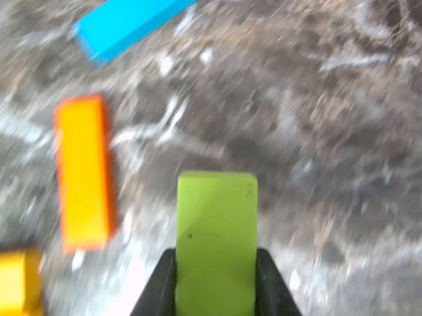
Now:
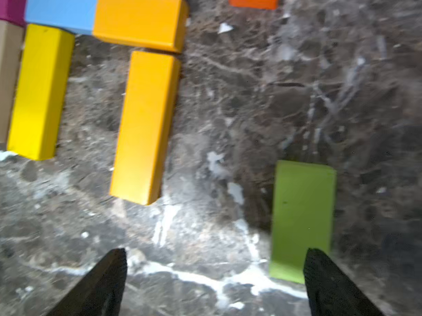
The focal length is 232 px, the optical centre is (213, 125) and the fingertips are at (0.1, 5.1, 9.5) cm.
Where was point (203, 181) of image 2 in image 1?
out of view
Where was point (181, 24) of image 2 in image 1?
[31, 276]
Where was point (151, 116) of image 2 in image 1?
out of view
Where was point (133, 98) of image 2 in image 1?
out of view
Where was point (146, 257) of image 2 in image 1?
out of view
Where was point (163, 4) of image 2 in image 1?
[7, 268]
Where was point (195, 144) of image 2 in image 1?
out of view
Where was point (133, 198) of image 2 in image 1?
out of view
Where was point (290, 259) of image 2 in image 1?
out of view
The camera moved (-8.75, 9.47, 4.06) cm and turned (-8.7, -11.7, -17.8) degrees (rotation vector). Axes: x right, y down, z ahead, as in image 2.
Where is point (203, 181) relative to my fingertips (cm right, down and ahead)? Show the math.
Same point in image 1: out of view, so can't triangulate
Estimated depth: about 15.5 cm
Right of the camera: about -0.7 cm
Down from the camera: about 3.5 cm
Offset = (right, down, depth) - fingertips = (-0.7, 3.5, 15.5) - (0.1, 5.1, 9.5) = (-0.8, -1.6, 6.0) cm
Between the fingers? no
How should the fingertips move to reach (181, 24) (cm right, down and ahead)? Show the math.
Same point in image 1: (31, 276)
Lens distortion: small, but non-square pixels can throw off triangulation
Estimated depth: about 14.9 cm
Right of the camera: about -2.0 cm
Down from the camera: about -6.1 cm
Offset = (right, down, depth) - fingertips = (-2.0, -6.1, 14.9) - (0.1, 5.1, 9.5) = (-2.1, -11.2, 5.4) cm
Between the fingers? no
